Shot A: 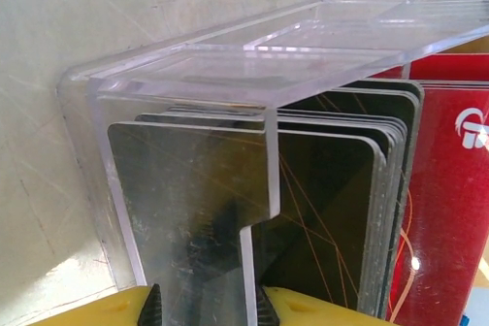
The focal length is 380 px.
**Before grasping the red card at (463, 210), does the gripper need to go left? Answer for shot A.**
nope

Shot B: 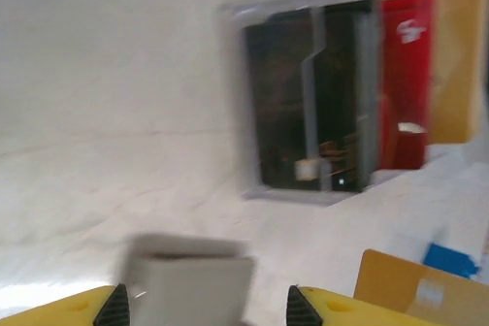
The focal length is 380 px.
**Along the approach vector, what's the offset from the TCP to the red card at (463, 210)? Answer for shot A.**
1.7 cm

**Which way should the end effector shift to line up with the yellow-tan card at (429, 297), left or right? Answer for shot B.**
right

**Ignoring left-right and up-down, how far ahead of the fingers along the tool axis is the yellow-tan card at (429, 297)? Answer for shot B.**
4.1 cm

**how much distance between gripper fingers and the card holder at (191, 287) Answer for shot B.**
10.8 cm

